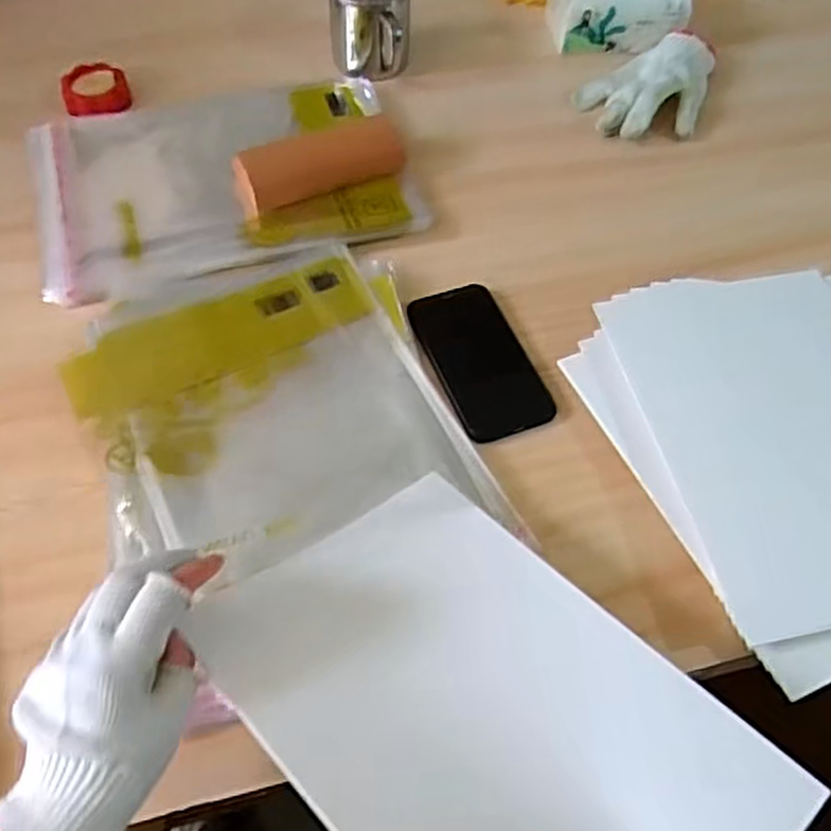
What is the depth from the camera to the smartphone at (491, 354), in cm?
63.2
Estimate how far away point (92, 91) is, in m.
0.788
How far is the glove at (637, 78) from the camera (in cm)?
82.9
